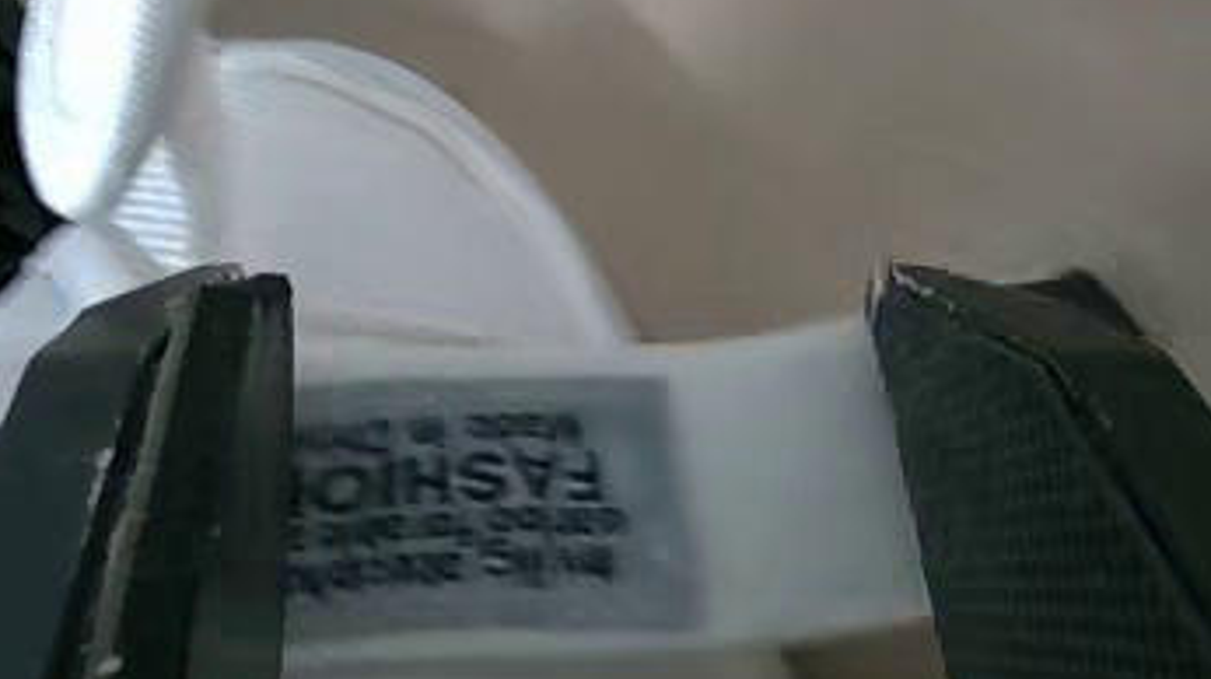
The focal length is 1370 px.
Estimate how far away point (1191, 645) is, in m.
0.06
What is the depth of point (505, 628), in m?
0.09
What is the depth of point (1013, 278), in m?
0.11
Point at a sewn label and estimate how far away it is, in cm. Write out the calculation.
Position in the image: (470, 502)
Opposite edges: (487, 383), (494, 628)
Apparent size = sqrt((494 - 487)^2 + (628 - 383)^2) = 245 px
Real size: about 1.8 cm
Depth = focal length * real size / apparent size = 1370 * 1.8 / 245 = 10.1 cm
